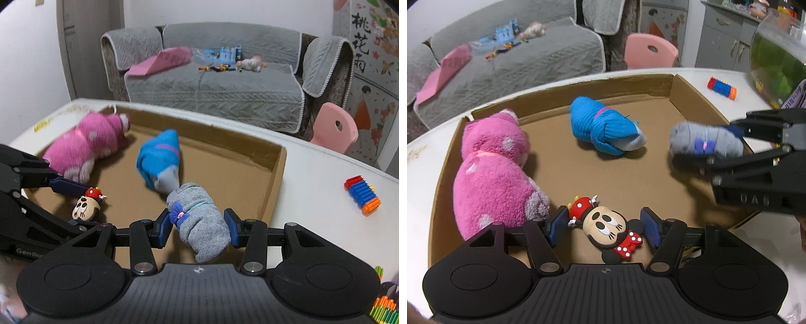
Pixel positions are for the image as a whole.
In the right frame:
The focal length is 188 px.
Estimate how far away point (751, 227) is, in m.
0.154
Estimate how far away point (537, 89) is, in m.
0.313
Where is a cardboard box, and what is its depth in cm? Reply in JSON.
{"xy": [691, 97], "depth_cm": 22.6}
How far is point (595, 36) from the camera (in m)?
0.781
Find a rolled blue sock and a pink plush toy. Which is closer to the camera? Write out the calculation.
Rolled blue sock: at (601, 129), depth ≈ 17.4 cm
Pink plush toy: at (494, 169), depth ≈ 12.3 cm
Compare the depths: 12.3 < 17.4
Closer to the camera: pink plush toy
